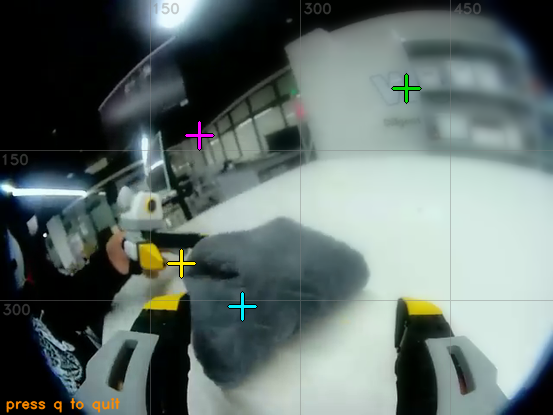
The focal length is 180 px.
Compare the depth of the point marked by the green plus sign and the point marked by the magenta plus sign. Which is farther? The point marked by the magenta plus sign sits farther back.
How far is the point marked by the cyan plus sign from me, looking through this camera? Close to 0.136m.
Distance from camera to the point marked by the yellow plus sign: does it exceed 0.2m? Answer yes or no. yes
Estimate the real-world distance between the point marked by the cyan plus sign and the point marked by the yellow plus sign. About 0.296m.
